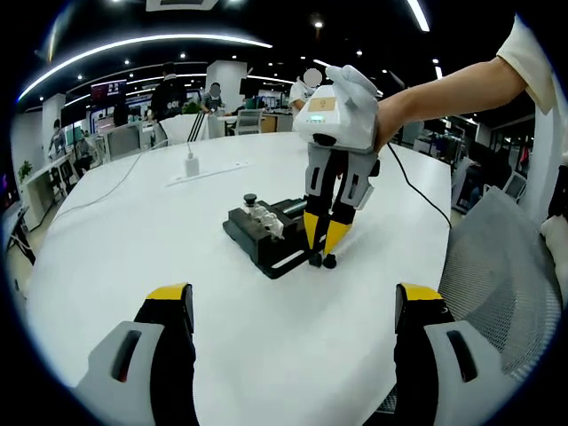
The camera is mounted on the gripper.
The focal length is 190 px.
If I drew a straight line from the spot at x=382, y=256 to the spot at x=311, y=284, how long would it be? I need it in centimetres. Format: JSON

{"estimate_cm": 12.5}

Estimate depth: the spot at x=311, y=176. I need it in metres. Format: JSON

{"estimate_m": 0.222}

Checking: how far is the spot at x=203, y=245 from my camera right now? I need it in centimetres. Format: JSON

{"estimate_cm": 24.7}

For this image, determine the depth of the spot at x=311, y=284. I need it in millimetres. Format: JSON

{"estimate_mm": 208}

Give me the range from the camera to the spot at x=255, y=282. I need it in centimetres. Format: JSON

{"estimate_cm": 20.3}

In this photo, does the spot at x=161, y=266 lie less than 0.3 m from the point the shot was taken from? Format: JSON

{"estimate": true}

